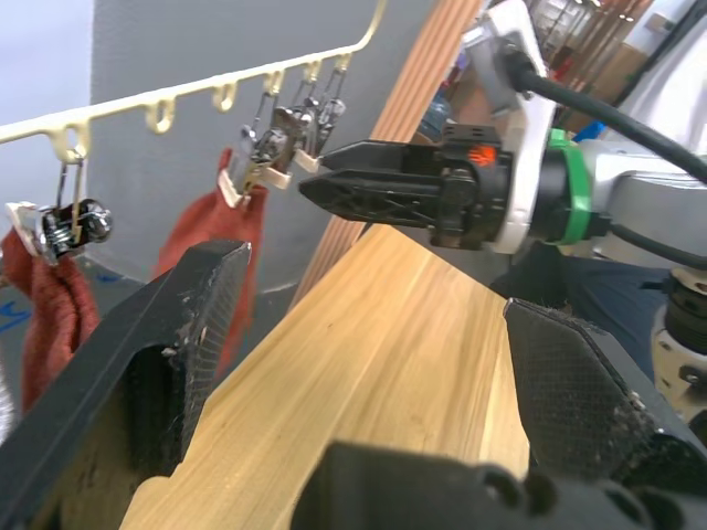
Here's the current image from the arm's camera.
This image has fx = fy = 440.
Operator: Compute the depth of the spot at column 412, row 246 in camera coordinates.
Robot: 24.2 inches.
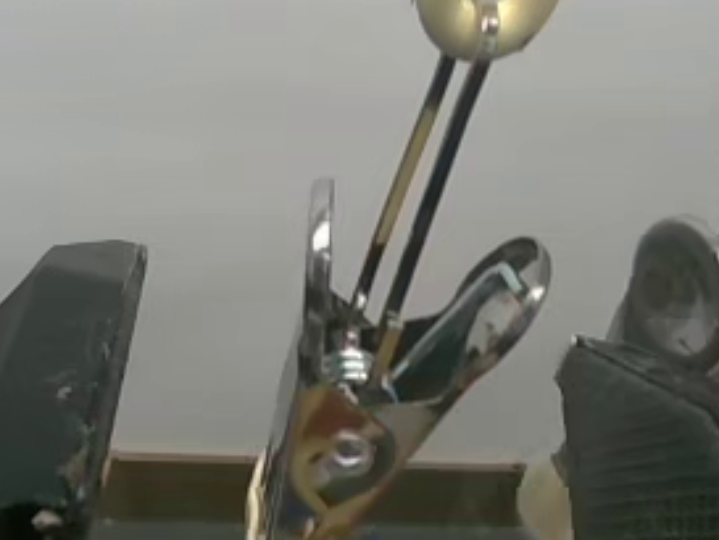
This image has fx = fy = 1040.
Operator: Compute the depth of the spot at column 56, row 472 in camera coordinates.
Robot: 2.6 inches.
